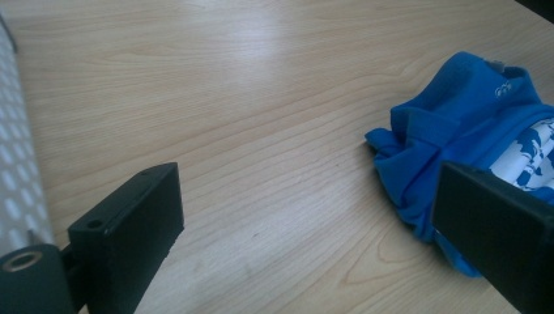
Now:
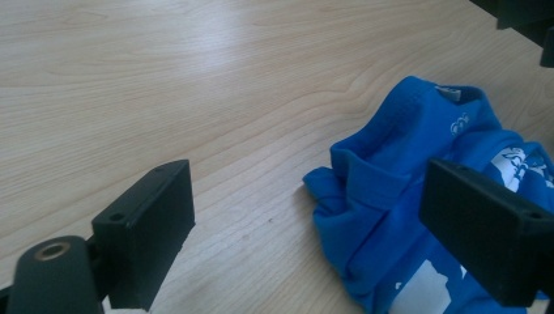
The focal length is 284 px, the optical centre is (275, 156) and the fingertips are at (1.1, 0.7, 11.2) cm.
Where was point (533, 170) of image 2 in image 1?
out of view
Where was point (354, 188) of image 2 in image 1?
[414, 129]
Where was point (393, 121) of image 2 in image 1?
[447, 85]
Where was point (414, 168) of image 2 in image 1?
[464, 117]
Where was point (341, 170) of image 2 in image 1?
[400, 126]
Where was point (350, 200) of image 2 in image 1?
[410, 139]
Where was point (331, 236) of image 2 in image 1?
[391, 171]
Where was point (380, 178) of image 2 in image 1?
[436, 121]
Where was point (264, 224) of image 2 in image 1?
[333, 167]
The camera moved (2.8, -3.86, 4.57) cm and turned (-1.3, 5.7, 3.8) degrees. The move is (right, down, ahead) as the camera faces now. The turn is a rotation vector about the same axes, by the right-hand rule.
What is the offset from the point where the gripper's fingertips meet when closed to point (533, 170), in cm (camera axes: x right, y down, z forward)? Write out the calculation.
Same point in image 1: out of view, so can't triangulate
Depth ≈ 15.3 cm
Right of the camera ≈ 14.1 cm
Down from the camera ≈ 0.8 cm
From the fingertips = (right, down, depth) − fingertips = (14.1, 0.8, 15.3) − (1.1, 0.7, 11.2) = (13.0, 0.1, 4.1) cm
If I closed now, would that point be between the fingertips? no
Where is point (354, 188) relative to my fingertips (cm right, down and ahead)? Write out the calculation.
Same point in image 1: (414, 129)
Lens distortion: small
Corrected for the turn = (414, 129) rotated by (1.3, -5.7, -3.8) degrees = (379, 116)
Parallax in y = 116 − 188 = -72 px
Pixels from centre = 116 − 156 = -40 px
Depth = (focal length × move down − pixels from centre × move ahead) / parallax = (284 × (-3.86) − (-40) × 4.57) / (-72) = (-1096.24 − (-182.8)) / (-72) = -913.44 / (-72) = 12.7 cm
Right of the camera = (x − centre x) × depth / focal length = (354 − 275) × 12.7 / 284 = 3.5 cm
Down from the camera = (y − centre y) × depth / focal length = (188 − 156) × 12.7 / 284 = 1.4 cm
From the fingertips = (right, down, depth) − fingertips = (3.5, 1.4, 12.7) − (1.1, 0.7, 11.2) = (2.4, 0.7, 1.5) cm
If I closed now, would that point be between the fingertips? maybe
